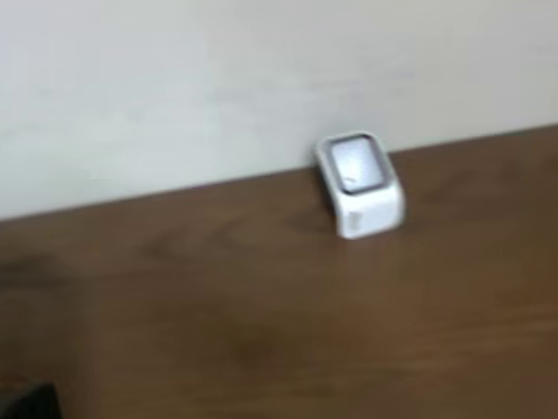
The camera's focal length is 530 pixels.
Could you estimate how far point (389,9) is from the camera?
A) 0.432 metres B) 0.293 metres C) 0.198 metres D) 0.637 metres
D) 0.637 metres
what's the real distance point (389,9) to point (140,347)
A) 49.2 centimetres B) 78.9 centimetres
A) 49.2 centimetres
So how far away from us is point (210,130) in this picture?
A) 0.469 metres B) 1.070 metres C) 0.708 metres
C) 0.708 metres
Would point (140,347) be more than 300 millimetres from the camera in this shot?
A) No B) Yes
B) Yes
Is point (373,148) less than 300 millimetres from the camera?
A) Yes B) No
B) No
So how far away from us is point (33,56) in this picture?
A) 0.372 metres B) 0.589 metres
B) 0.589 metres
